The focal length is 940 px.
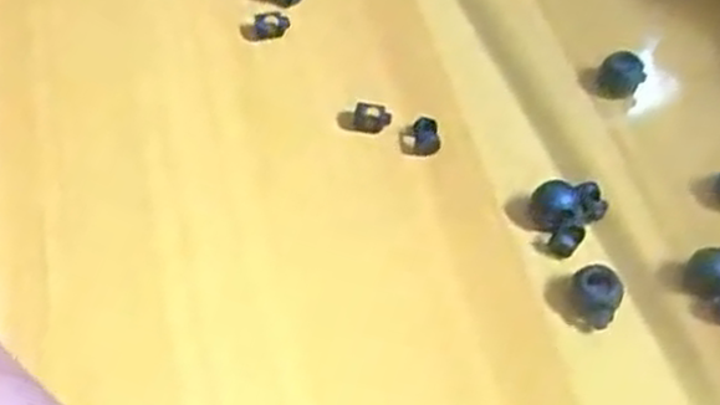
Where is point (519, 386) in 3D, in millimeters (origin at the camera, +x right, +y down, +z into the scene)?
(49, 57, 288)

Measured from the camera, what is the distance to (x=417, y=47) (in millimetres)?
362

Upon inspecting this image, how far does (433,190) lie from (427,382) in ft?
0.219

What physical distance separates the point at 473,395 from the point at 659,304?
0.217ft

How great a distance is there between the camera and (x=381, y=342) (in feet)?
1.039

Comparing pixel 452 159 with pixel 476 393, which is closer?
pixel 476 393

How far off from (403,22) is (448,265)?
108mm

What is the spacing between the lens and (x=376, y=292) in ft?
1.057

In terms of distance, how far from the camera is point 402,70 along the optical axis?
1.165 feet

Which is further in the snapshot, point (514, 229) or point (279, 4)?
point (279, 4)

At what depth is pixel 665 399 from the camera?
27.6cm

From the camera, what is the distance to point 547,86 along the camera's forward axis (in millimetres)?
351

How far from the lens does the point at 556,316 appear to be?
28.9cm

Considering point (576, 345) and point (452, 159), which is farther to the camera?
point (452, 159)

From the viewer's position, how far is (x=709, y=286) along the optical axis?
0.294 metres

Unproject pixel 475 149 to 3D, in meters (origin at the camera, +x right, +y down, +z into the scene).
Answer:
(0.040, -0.018, 0.327)

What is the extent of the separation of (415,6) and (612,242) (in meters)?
0.129

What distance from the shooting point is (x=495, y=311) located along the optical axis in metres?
0.299

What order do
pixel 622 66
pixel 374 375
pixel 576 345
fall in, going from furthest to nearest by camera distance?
1. pixel 622 66
2. pixel 374 375
3. pixel 576 345

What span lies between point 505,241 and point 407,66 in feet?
0.278

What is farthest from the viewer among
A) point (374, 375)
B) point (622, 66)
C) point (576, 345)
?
point (622, 66)

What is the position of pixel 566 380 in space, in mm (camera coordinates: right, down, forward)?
(63, 54, 284)

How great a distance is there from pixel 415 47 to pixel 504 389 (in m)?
0.140
